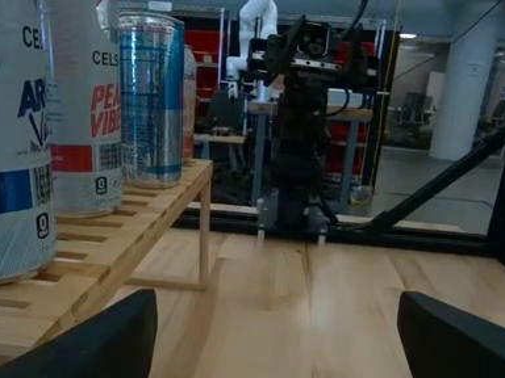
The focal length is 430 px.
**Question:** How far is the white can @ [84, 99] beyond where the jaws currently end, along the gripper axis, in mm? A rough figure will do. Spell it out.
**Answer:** one hundred sixty-eight millimetres

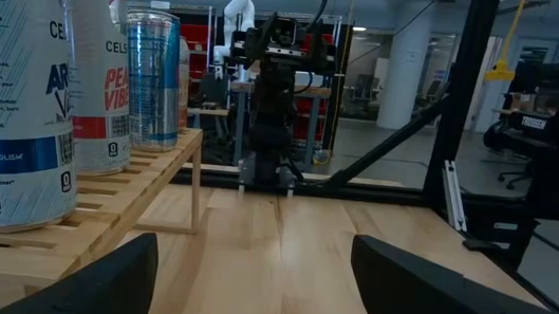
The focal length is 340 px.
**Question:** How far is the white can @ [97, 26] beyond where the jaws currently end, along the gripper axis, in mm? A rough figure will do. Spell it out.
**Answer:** one hundred seventy-two millimetres

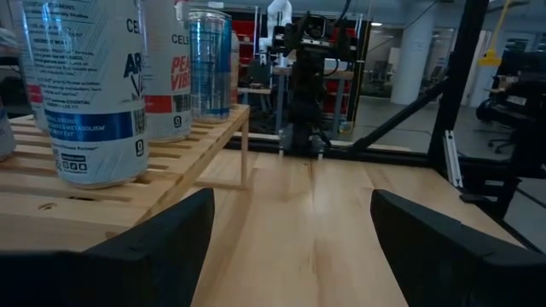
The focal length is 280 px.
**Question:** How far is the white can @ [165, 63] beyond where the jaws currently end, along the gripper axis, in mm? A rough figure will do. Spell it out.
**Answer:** one hundred sixty-seven millimetres

